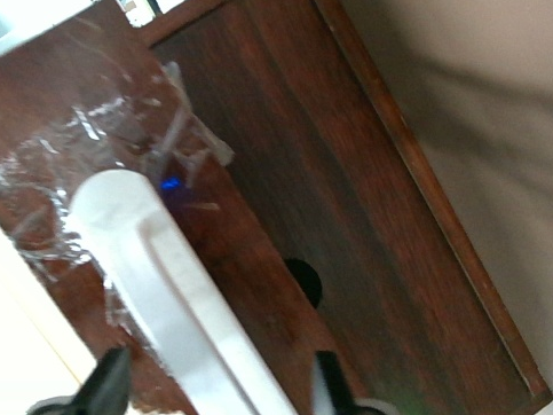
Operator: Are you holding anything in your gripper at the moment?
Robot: No, nothing appears to be gripped, though the white object extends between the gripper's fingers.
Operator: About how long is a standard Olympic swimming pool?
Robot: 50 metres
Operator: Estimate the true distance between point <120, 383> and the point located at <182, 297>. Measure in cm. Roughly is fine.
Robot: About 3 cm.
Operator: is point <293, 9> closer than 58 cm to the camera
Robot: Yep.
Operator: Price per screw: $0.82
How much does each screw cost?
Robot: $0.82
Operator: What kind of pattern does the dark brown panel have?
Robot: Streaky wood grain
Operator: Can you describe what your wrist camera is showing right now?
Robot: A long white object with a rounded end lies across a dark reddish-brown wooden surface, next to some crinkled clear plastic or tape. Beyond it is a darker wood panel with a round black hole, and a plain beige surface is on the right. Dark gripper fingers show at the bottom edge.
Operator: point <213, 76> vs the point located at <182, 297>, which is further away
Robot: Point <213, 76>.
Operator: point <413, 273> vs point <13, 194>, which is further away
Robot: Point <413, 273>.
